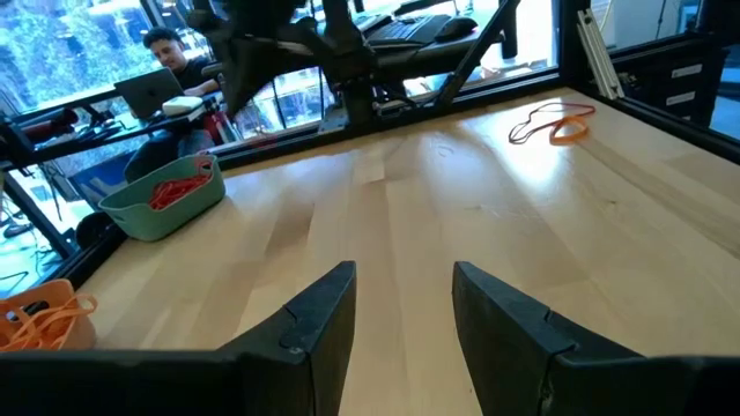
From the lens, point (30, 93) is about 282 cm away.
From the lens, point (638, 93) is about 61 cm away.
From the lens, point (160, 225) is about 48 cm away.
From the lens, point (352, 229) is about 40 cm away.
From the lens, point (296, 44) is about 38 cm away.
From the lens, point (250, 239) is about 43 cm away.
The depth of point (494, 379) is 8 cm.
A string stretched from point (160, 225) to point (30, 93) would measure 343 cm.
